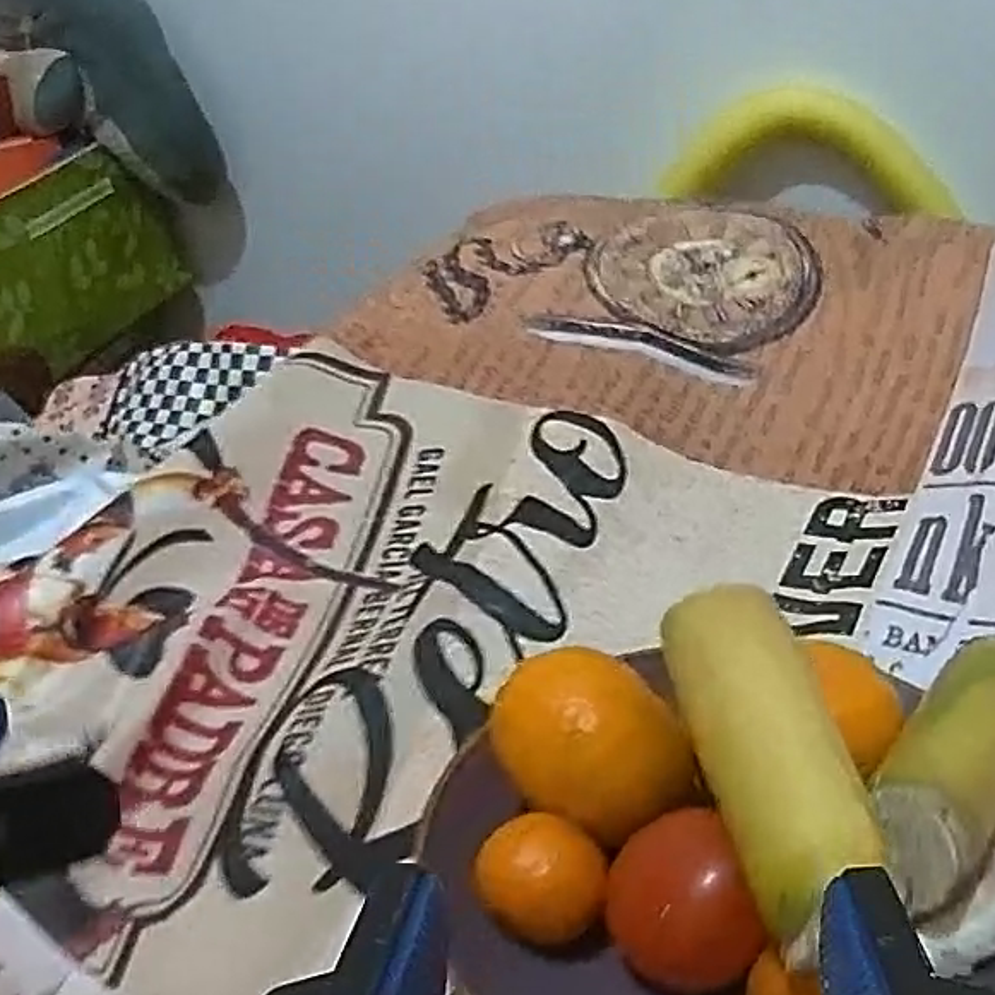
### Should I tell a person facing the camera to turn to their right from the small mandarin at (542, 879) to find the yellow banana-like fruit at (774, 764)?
No.

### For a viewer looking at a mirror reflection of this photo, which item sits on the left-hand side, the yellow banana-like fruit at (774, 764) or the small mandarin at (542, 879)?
The yellow banana-like fruit.

